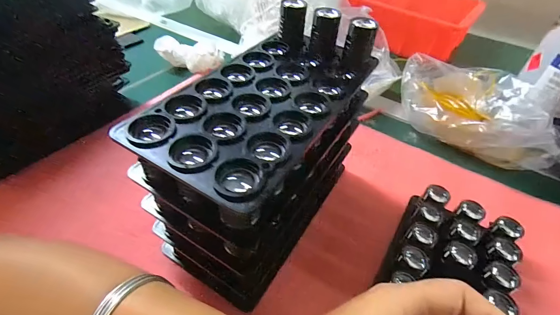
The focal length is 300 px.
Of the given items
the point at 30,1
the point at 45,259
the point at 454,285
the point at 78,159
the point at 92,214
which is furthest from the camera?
the point at 92,214

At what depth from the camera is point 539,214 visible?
31.9cm

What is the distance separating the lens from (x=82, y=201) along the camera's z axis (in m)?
0.395

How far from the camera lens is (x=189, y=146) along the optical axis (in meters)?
0.170

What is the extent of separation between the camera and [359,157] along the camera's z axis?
1.198ft

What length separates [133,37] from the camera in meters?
0.553

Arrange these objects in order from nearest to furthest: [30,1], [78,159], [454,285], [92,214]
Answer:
[454,285] → [30,1] → [78,159] → [92,214]

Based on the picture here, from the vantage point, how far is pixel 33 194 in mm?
334

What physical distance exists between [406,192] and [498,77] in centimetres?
20.4

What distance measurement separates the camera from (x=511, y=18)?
3.673 feet

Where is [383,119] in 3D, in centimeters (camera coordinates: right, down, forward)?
(15.6, -5.7, 44.4)

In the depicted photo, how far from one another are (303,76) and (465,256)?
0.201 m

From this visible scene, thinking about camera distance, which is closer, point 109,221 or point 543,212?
point 543,212

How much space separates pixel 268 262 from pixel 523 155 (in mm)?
353

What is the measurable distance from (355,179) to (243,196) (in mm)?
219

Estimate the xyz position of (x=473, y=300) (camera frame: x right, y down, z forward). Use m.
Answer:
(0.099, 0.073, 0.152)

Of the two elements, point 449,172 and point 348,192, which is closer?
point 348,192

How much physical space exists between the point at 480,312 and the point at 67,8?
1.531 feet

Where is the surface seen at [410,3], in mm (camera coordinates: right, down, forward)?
(310, -367, 705)

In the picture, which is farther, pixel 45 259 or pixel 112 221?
pixel 112 221

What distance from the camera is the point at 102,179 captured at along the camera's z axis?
0.413 m

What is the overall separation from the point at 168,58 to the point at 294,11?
1.061 feet

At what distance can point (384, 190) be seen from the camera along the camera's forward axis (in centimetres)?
33.7
